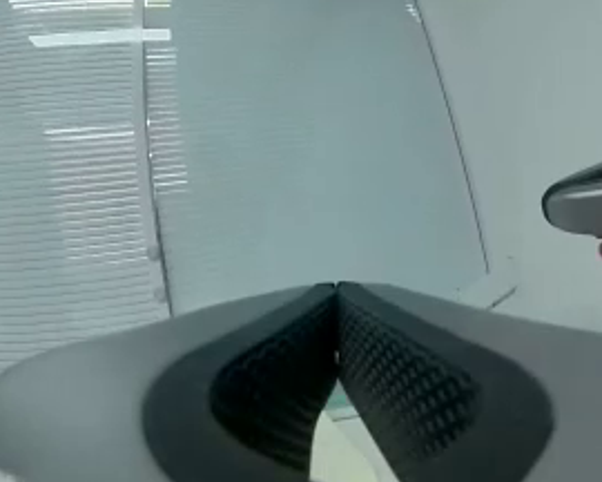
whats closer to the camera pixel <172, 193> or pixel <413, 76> Looks like pixel <172, 193>.
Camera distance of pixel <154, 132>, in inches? Approximately 34 inches.
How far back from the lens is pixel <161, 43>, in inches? I'd estimate 33 inches.
